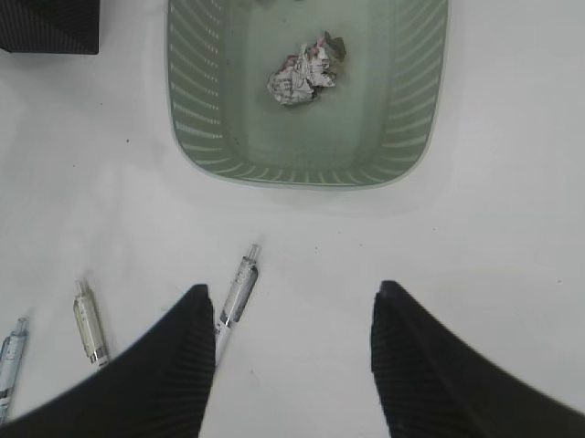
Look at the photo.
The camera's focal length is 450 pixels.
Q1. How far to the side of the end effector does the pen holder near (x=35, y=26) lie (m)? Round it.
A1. 0.16 metres left.

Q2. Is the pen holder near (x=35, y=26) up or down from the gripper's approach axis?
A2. Up.

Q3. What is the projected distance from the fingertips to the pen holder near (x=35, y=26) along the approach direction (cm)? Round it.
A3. About 21 centimetres.

